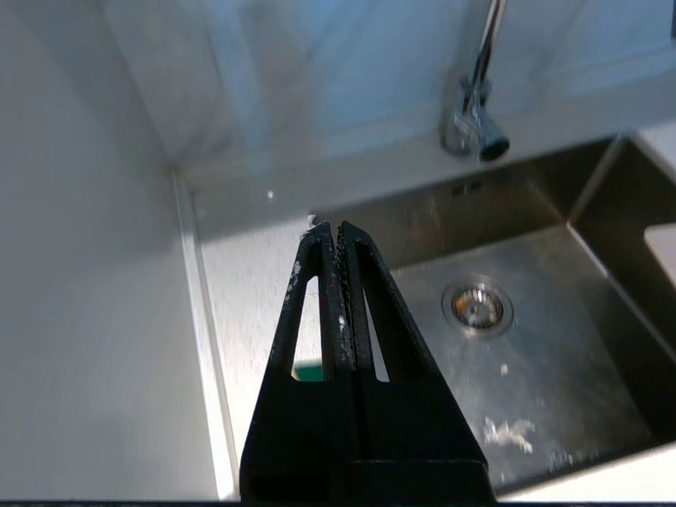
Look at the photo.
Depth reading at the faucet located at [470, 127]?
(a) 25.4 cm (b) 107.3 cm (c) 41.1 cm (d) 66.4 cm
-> (d)
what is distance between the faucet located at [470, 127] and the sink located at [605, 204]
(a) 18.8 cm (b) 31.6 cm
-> (b)
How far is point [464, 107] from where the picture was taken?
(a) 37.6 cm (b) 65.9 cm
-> (b)
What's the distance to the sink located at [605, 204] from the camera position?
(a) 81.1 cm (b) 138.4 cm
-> (a)
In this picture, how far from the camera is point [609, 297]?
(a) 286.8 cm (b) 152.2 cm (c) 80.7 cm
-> (c)
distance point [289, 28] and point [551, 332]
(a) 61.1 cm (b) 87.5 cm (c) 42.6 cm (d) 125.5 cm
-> (a)
